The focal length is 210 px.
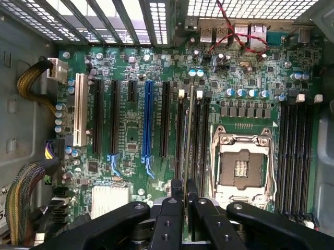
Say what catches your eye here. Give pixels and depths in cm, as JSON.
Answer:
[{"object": "motherboard", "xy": [131, 141], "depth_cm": 25.2}, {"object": "vent grille", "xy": [250, 8], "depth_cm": 18.8}]

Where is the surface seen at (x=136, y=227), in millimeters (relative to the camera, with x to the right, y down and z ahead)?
(-14, 48, 97)

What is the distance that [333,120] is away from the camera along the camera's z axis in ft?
0.759

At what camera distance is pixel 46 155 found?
0.221 m

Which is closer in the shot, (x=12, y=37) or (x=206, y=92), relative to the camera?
(x=12, y=37)

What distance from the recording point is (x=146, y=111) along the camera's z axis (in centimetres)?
24.4

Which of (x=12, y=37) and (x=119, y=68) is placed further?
(x=119, y=68)

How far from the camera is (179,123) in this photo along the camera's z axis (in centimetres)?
24.8

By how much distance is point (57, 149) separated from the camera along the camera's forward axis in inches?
9.37

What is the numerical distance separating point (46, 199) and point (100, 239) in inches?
8.42

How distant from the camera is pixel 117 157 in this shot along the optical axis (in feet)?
0.817

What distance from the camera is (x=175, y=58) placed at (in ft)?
0.814

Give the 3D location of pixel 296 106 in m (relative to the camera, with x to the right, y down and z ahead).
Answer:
(0.154, -0.024, 0.242)

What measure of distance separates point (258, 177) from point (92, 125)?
0.212m

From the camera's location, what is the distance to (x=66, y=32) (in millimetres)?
216

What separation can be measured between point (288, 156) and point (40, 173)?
26.5 cm

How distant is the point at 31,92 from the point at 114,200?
0.149 metres
